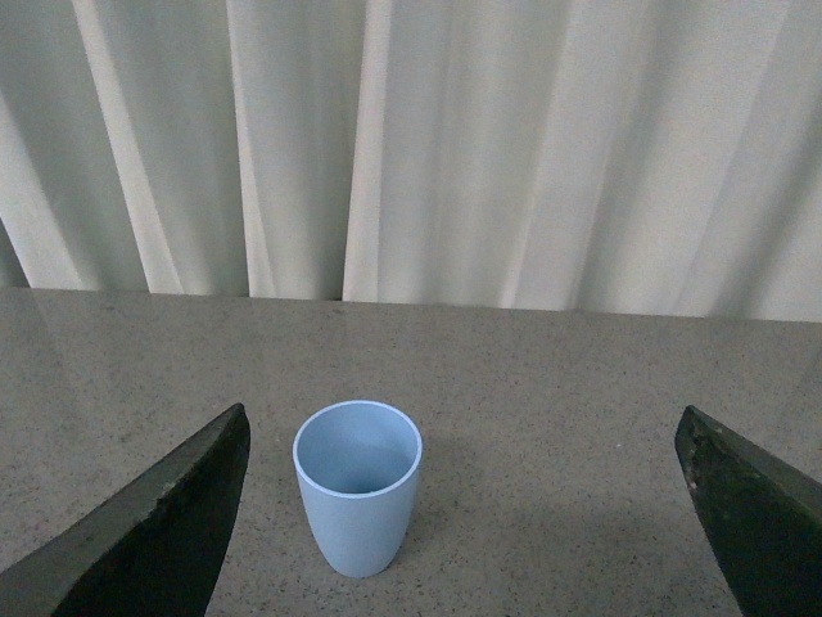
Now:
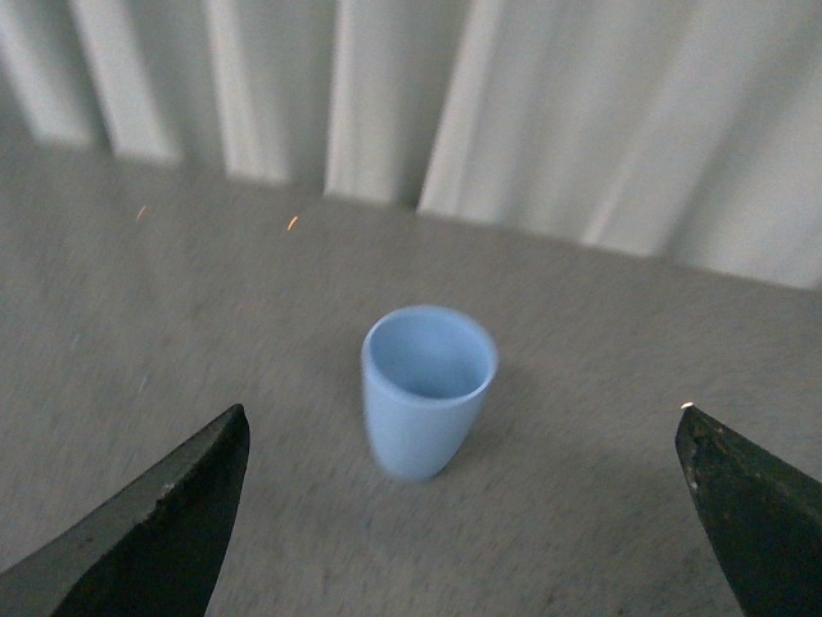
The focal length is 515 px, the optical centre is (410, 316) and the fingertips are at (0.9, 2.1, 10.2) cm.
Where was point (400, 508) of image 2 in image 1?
[356, 609]
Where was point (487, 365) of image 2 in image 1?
[416, 446]
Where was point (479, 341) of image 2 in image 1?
[404, 424]
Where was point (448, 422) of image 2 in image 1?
[390, 508]
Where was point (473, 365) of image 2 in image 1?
[402, 448]
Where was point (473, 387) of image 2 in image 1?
[405, 470]
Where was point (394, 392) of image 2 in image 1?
[331, 491]
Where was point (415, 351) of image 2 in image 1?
[344, 446]
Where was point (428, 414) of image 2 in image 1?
[368, 505]
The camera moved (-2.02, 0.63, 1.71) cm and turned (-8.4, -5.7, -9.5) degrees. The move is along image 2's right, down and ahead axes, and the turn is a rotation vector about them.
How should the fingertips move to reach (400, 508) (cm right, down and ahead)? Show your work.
Same point in image 1: (356, 609)
Lens distortion: small
With the camera's turn undone = (356, 609) rotated by (8.4, 5.7, 9.5) degrees = (371, 507)
Disparity in x = 371 − 400 = -29 px
Pixels from centre = 371 − 410 = -39 px
Depth = (focal length × move right − pixels from centre × move ahead) / disparity = (515 × (-2.02) − (-39) × 1.71) / (-29) = (-1040.3 − (-66.69)) / (-29) = -973.61 / (-29) = 33.6 cm
Right of the camera = (x − centre x) × depth / focal length = (400 − 410) × 33.6 / 515 = -0.7 cm
Down from the camera = (y − centre y) × depth / focal length = (508 − 316) × 33.6 / 515 = 12.5 cm
Offset = (right, down, depth) − fingertips = (-0.7, 12.5, 33.6) − (0.9, 2.1, 10.2) = (-1.6, 10.4, 23.4) cm
Between the fingers? no
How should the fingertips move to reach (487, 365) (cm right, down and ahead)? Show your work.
Same point in image 1: (416, 446)
Lens distortion: small
With the camera's turn undone = (416, 446) rotated by (8.4, 5.7, 9.5) degrees = (452, 372)
Disparity in x = 452 − 487 = -35 px
Pixels from centre = 452 − 410 = 42 px
Depth = (focal length × move right − pixels from centre × move ahead) / disparity = (515 × (-2.02) − 42 × 1.71) / (-35) = (-1040.3 − 71.82) / (-35) = -1112.12 / (-35) = 31.8 cm
Right of the camera = (x − centre x) × depth / focal length = (487 − 410) × 31.8 / 515 = 4.8 cm
Down from the camera = (y − centre y) × depth / focal length = (365 − 316) × 31.8 / 515 = 3.0 cm
Offset = (right, down, depth) − fingertips = (4.8, 3.0, 31.8) − (0.9, 2.1, 10.2) = (3.9, 0.9, 21.6) cm
Between the fingers? no
